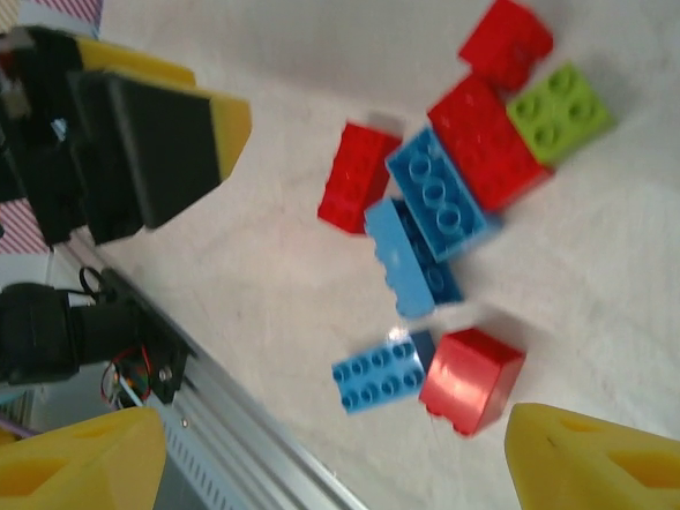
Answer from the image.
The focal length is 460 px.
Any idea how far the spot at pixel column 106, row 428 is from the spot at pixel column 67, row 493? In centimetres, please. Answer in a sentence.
As the crow flies, the spot at pixel column 106, row 428 to the spot at pixel column 67, row 493 is 1.8cm.
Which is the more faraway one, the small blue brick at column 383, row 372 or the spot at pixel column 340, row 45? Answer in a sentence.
From the camera's viewpoint, the farther of the small blue brick at column 383, row 372 and the spot at pixel column 340, row 45 is the spot at pixel column 340, row 45.
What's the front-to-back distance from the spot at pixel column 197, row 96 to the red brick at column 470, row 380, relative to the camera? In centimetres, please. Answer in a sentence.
Relative to the camera, the red brick at column 470, row 380 is deeper than the spot at pixel column 197, row 96 by 4.0cm.
